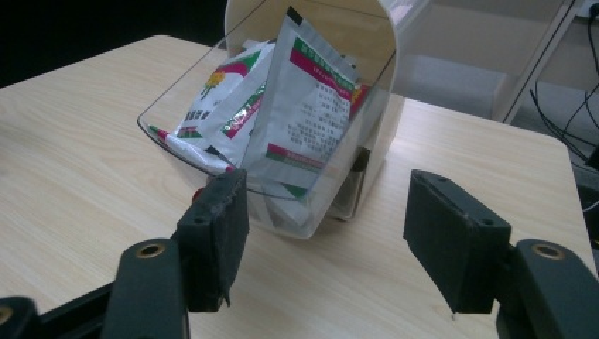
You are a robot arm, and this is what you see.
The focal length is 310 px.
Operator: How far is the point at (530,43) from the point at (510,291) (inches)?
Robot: Straight line: 62.4 in.
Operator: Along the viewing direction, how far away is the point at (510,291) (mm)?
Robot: About 67 mm from the camera.
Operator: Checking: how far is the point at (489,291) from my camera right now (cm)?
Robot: Depth: 7.2 cm.
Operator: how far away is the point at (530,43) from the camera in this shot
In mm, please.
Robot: Somewhere near 1250 mm.
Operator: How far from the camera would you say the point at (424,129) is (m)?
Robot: Around 0.441 m.
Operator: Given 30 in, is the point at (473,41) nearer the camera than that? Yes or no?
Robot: no
